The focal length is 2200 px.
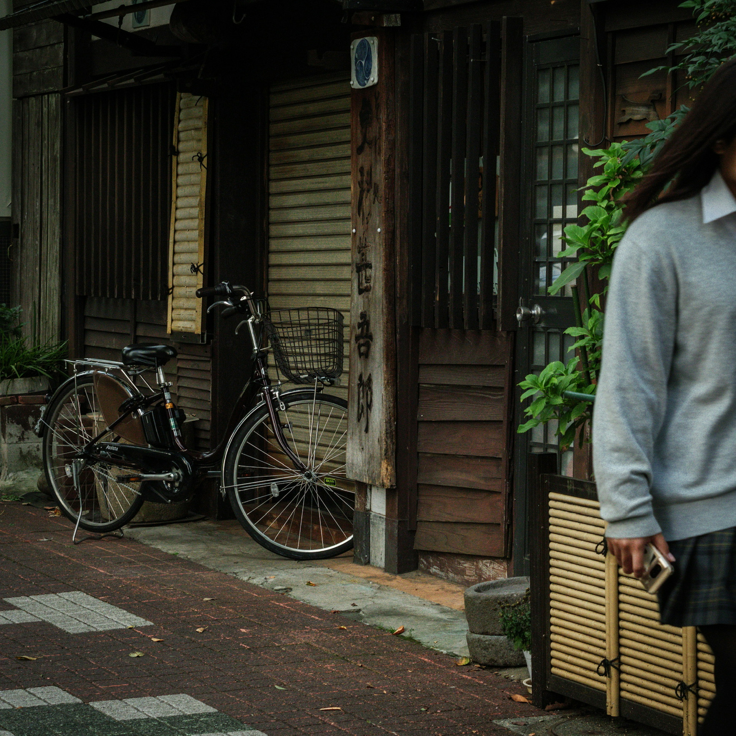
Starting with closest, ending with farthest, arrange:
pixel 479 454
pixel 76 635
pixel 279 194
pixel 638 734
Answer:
pixel 638 734, pixel 76 635, pixel 479 454, pixel 279 194

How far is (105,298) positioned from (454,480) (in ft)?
24.4

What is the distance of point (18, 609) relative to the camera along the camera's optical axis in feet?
36.0

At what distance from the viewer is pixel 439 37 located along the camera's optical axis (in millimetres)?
11800

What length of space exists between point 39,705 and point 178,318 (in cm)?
841

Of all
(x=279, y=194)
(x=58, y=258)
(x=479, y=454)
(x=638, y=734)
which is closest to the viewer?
(x=638, y=734)

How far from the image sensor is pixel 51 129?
19.7m

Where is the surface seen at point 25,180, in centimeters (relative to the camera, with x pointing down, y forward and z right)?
(-176, 2058, -321)

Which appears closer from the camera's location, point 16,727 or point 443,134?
point 16,727

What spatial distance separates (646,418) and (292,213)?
1116 centimetres

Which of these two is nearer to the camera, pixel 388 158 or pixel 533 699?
pixel 533 699

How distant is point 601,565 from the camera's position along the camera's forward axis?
7.46m

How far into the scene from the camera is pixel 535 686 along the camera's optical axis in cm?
821

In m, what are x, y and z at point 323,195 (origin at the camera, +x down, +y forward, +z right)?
(-1.16, 14.74, -0.30)

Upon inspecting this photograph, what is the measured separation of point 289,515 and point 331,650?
18.6ft

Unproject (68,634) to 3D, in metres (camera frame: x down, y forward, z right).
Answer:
(1.23, 10.15, -1.38)

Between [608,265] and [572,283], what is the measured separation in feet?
8.37

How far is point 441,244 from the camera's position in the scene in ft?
39.5

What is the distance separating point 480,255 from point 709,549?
295 inches

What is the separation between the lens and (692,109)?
4.44 meters

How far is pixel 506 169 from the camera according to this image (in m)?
11.4

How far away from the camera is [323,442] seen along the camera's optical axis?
14.5 meters
